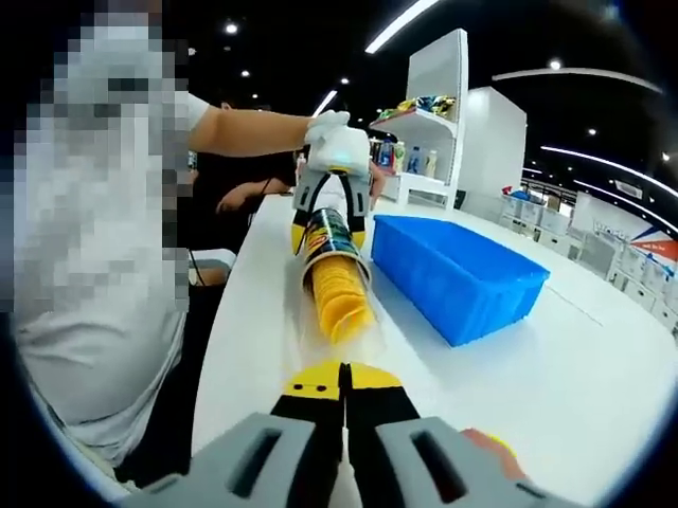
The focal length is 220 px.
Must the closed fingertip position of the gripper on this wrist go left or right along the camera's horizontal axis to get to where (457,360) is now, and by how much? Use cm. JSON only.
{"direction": "right", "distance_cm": 8.6}

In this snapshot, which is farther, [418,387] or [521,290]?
[521,290]

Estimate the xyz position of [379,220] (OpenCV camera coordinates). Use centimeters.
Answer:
(4.3, -5.0, 32.0)

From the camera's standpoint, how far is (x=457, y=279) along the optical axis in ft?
0.59

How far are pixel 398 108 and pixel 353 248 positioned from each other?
4.625ft

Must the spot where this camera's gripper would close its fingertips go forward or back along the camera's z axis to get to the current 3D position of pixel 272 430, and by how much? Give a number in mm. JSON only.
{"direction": "back", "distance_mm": 78}

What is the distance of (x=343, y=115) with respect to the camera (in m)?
0.23

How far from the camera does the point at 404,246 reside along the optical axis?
267 mm

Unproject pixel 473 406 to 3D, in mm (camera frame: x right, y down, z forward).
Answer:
(93, 115, 122)

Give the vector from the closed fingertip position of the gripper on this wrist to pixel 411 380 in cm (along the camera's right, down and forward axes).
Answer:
(3.6, 4.2, 2.2)

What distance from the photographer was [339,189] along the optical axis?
3.856 feet

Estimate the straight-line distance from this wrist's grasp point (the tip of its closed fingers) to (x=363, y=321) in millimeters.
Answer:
26

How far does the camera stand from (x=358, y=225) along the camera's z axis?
33.3cm

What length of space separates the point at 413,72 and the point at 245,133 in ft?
5.88

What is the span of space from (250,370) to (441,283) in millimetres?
184

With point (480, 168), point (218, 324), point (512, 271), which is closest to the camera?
point (218, 324)

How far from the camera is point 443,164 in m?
1.18

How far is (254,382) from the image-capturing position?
130 millimetres

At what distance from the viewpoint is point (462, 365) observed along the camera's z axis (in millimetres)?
165

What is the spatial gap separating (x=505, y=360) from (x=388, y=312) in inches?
5.53

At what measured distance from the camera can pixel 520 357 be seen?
0.17 meters

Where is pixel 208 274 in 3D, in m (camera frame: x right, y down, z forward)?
(-0.336, 0.046, 0.453)

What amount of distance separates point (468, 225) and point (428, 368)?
0.81 metres

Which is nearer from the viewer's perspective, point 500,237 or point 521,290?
point 521,290

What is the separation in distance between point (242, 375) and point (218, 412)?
0.04 meters

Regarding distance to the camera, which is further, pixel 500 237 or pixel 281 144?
pixel 500 237

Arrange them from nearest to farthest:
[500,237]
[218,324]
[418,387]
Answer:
[418,387] < [218,324] < [500,237]
